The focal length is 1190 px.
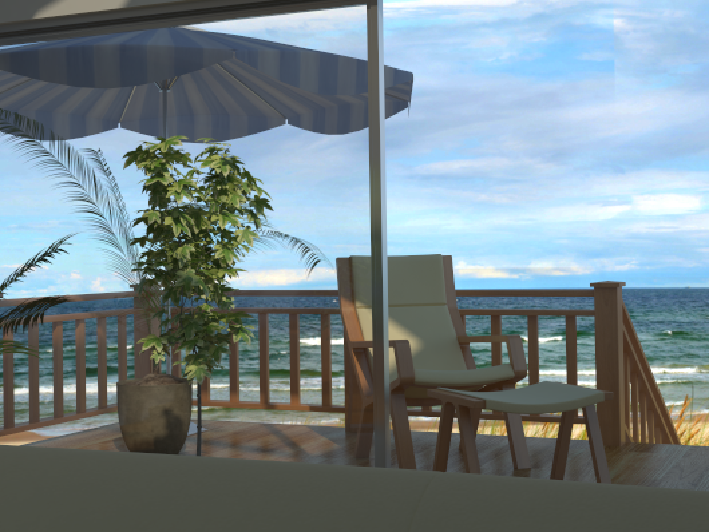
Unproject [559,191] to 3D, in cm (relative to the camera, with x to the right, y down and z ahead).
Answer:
(183, -66, 1058)

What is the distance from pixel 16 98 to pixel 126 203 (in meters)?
0.74

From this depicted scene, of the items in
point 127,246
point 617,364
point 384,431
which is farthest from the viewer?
point 617,364

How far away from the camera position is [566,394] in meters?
4.84

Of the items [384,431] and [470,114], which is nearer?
[384,431]

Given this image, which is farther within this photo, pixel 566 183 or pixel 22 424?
pixel 566 183

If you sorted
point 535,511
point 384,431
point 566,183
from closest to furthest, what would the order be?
point 535,511
point 384,431
point 566,183

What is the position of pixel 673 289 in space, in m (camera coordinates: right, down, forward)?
(2.76, 0.20, 10.36)

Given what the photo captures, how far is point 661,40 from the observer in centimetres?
1035

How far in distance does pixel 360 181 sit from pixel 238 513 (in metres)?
2.70

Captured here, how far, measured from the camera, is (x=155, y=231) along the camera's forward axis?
424 cm

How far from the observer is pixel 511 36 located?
10.6 metres

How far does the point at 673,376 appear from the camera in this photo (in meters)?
10.4

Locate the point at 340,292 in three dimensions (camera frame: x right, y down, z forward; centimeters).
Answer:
(-5, 10, 450)

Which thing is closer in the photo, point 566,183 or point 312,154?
point 312,154

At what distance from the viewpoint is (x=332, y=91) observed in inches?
177

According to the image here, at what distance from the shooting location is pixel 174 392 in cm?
481

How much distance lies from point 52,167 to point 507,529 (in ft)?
12.3

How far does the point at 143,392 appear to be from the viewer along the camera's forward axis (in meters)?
4.87

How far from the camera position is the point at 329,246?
4.51m

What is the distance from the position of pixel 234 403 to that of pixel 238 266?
1.77 feet

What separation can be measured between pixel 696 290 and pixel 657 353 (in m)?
0.64

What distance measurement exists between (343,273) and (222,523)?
105 inches
